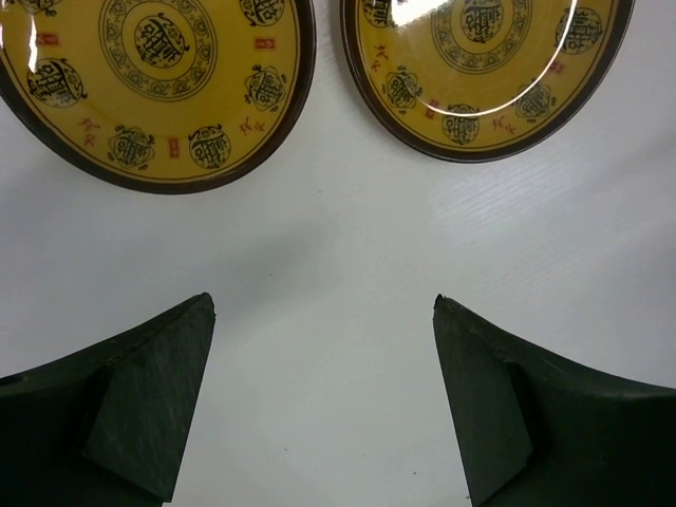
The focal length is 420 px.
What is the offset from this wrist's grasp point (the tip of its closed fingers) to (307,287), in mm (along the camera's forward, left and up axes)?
(122, 16, -4)

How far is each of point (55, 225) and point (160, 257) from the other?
2.28 inches

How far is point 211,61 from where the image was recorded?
0.206 meters

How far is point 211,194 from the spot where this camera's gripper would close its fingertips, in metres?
0.123

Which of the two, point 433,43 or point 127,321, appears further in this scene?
point 127,321

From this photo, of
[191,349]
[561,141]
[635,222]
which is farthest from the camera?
[635,222]

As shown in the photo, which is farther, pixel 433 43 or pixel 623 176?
pixel 623 176

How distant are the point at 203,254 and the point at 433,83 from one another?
0.166 meters

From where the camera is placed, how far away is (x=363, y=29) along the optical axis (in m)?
0.206

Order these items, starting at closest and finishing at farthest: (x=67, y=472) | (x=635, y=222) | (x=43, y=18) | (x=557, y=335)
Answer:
(x=67, y=472), (x=43, y=18), (x=635, y=222), (x=557, y=335)

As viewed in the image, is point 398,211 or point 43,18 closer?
point 43,18

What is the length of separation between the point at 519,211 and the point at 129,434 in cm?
25.0

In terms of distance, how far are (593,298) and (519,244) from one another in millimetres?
84

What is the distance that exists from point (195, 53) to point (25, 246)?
148mm

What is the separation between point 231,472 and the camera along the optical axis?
1.091 ft

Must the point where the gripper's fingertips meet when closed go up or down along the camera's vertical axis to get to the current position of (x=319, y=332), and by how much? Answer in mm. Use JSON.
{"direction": "down", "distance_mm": 36}

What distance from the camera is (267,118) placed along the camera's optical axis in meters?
0.216

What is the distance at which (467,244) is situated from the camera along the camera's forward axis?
0.273 metres

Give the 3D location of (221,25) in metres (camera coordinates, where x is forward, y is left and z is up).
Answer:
(0.200, 0.059, 0.111)

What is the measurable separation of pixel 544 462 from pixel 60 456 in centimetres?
8.1

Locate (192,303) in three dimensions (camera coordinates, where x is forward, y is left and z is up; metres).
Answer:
(0.132, 0.048, -0.016)

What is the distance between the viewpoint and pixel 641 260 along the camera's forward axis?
0.298 metres

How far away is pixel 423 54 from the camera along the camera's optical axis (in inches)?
8.60

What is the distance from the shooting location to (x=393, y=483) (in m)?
0.366

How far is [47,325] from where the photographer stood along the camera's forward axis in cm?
25.7

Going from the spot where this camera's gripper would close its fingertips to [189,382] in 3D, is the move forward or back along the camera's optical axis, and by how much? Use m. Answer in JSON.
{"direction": "back", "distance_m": 0.025}

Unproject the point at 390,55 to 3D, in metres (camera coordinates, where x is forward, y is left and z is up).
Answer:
(0.215, -0.025, 0.104)
